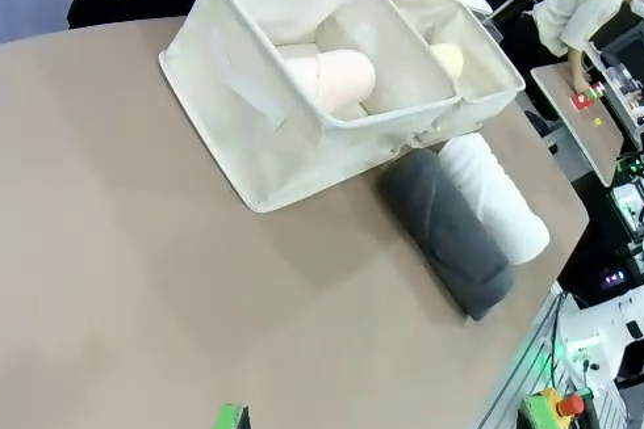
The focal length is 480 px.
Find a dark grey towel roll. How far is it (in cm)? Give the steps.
Pixel: (464, 257)
Opposite edges: (398, 161), (497, 302)
Size in the image = √((497 − 398)² + (302 − 161)²) = 172 px
Real size ≈ 20.5 cm
Depth = focal length × real size / size in the image = 480 × 20.5 / 172 = 57.2 cm
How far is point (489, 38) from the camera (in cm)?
79.0
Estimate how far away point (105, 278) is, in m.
0.326
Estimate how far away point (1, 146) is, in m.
0.294
